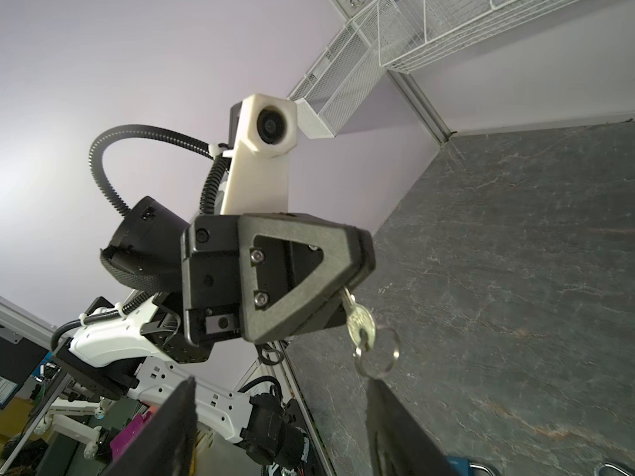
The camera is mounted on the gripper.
Question: Which direction in the camera image, left or right, would you advise sending the gripper so it ends up farther from the blue padlock?
Answer: left

Question: Which way, right or left in the camera's view, would the thin silver key at pixel (358, 315) move if kicked on the side turned toward the blue padlock?
Answer: left

Question: If both were identical tools, which would look smaller to this wrist camera, the thin silver key at pixel (358, 315) or the blue padlock?
Answer: the blue padlock

Question: If the picture were mirrored top-to-bottom, would the blue padlock then sit nearer the top edge than the thin silver key at pixel (358, 315)?
Answer: yes

